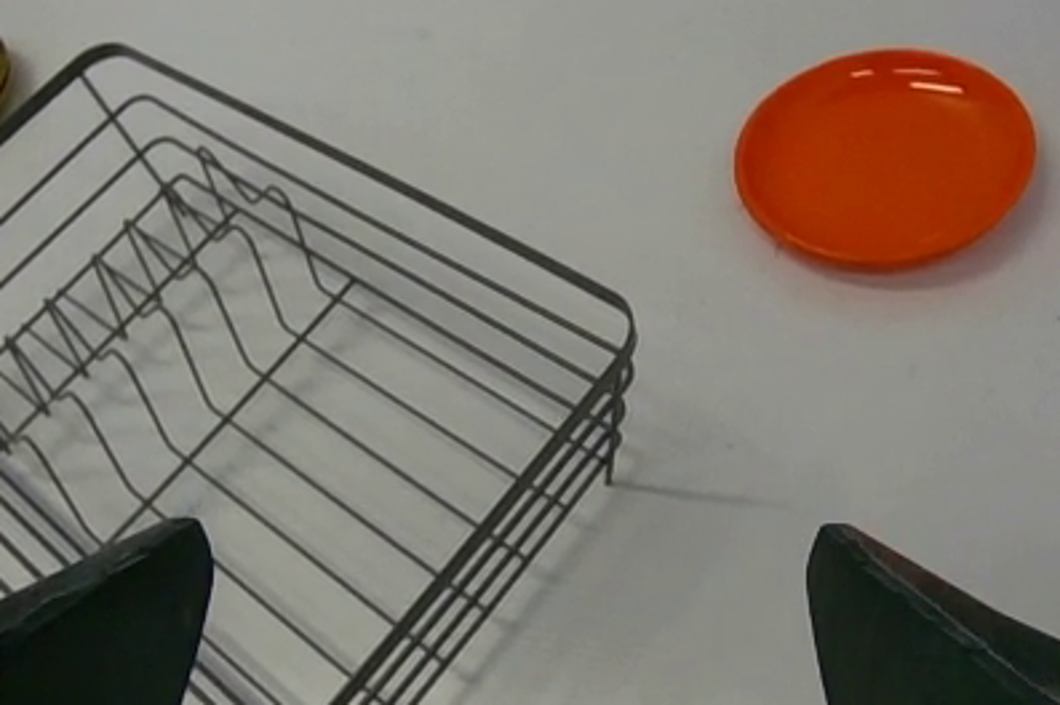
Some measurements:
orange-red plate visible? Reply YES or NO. YES
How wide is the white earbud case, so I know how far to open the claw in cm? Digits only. not in frame
